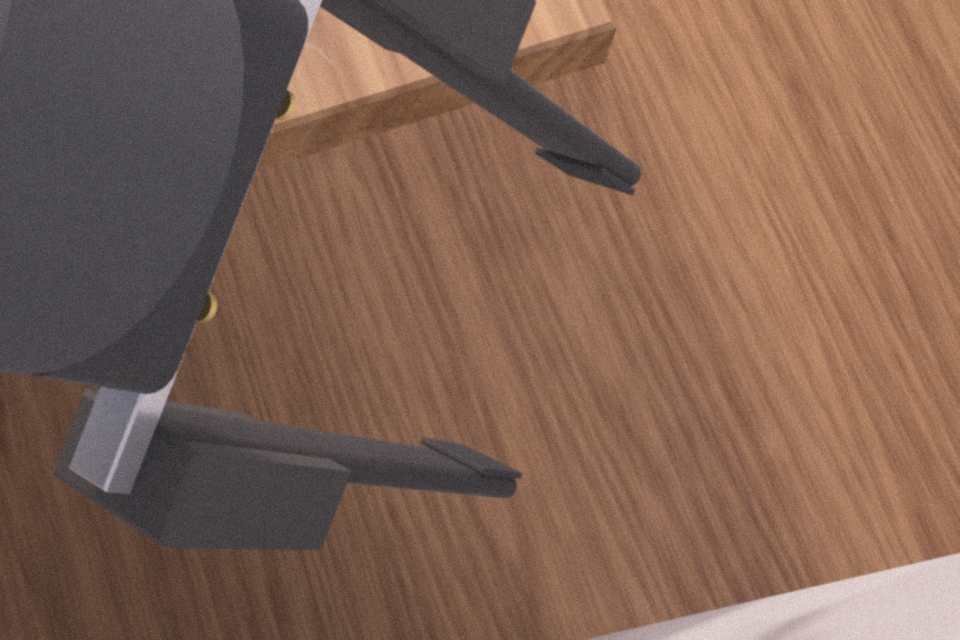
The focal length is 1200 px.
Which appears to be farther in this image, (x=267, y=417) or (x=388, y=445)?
(x=267, y=417)

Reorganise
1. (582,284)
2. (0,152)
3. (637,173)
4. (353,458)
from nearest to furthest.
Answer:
(0,152) < (353,458) < (637,173) < (582,284)

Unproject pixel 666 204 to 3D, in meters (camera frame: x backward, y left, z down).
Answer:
(-1.224, -0.191, -0.118)

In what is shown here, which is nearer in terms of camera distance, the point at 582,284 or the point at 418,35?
the point at 418,35

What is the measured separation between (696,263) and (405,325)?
0.300 meters

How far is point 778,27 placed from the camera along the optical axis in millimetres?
1293

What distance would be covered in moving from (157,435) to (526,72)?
0.275m

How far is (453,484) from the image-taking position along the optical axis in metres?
0.269

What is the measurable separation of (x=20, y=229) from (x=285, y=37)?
62 mm

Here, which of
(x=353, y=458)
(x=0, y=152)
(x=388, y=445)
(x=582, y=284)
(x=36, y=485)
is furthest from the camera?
(x=582, y=284)

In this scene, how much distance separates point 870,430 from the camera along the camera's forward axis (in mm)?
1169

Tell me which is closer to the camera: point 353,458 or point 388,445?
point 353,458

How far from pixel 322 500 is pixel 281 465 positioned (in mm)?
16

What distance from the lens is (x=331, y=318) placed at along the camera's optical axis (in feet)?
3.820

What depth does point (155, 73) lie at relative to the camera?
0.138 m

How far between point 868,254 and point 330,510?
1.090 m

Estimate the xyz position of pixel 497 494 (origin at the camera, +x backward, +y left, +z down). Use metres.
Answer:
(-0.289, -0.004, 0.042)

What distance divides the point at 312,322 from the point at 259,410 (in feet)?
0.326

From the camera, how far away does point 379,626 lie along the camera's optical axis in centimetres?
108.3

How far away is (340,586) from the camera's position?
109.1 cm

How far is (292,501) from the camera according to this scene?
214mm

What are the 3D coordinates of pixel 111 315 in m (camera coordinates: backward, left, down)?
(-0.149, 0.046, -0.001)

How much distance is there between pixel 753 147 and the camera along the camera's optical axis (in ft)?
4.099
